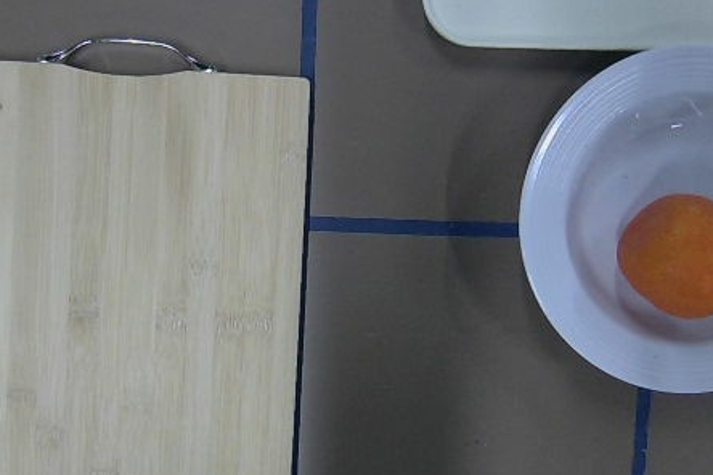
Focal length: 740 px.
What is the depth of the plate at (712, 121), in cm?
47.4
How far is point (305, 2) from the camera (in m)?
0.490
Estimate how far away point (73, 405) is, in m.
0.490
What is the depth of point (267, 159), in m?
0.482
